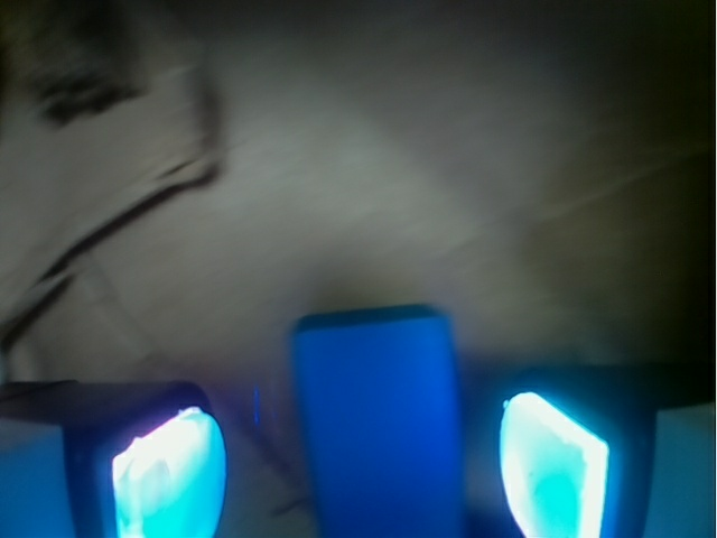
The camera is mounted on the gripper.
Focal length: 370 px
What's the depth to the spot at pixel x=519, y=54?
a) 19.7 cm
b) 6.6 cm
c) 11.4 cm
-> b
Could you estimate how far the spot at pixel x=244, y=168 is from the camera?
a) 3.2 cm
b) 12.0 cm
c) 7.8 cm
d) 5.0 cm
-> c
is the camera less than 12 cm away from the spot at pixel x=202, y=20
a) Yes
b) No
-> a
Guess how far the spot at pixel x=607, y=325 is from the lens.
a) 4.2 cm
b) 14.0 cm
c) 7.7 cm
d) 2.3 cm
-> c
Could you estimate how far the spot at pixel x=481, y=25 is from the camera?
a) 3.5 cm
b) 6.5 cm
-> b
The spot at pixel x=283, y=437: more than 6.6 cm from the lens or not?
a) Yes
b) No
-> a
